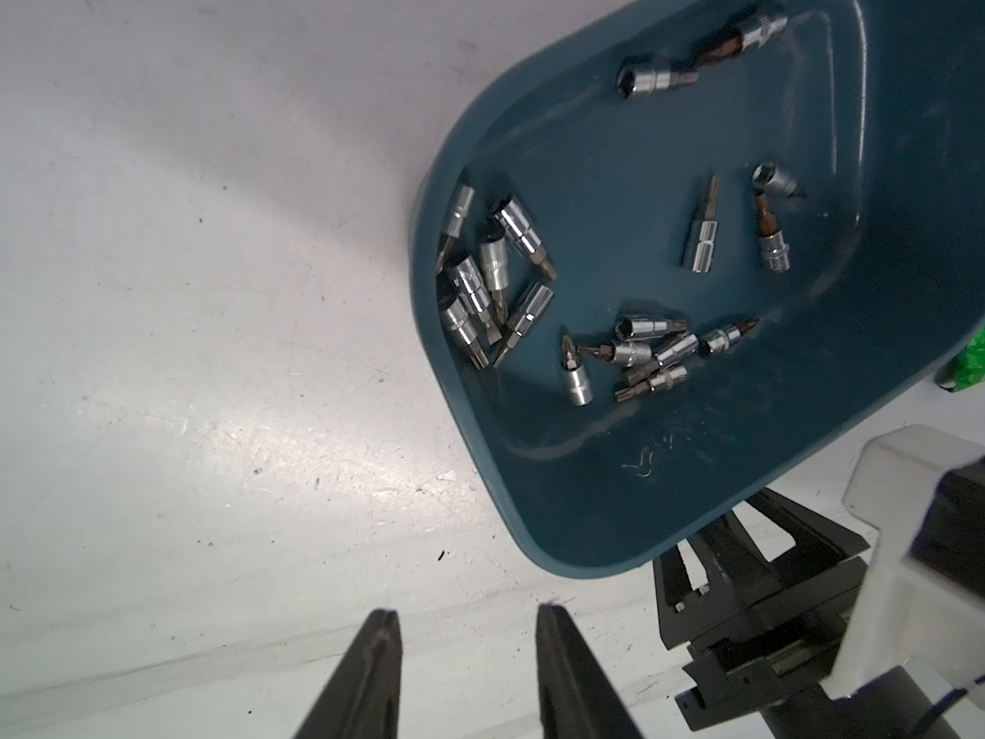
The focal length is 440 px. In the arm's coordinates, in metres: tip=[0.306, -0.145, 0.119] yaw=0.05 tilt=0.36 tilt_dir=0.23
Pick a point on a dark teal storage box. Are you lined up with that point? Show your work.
Dark teal storage box: pixel (901, 98)
Where the gripper would land: (357, 405)
Error right in the picture ≈ 0.240 m
Error up in the picture ≈ 0.110 m
Picture right, in the arm's axes = (cos(yaw), sin(yaw)) = (cos(0.05), sin(0.05)) = (0.999, 0.050)
Picture up, in the arm's axes = (-sin(yaw), cos(yaw)) = (-0.050, 0.999)
Move = error right × picture right + error up × picture up = 0.240 × (0.999, 0.050) + 0.110 × (-0.050, 0.999) = (0.234, 0.122) m
New position = tip + move = (0.306, -0.145) + (0.234, 0.122) = (0.540, -0.023) m
Length of the move = √(0.234² + 0.122²) = 0.264 m
Lined up (within 0.02 m)? 0.264 ≥ 0.02, so no
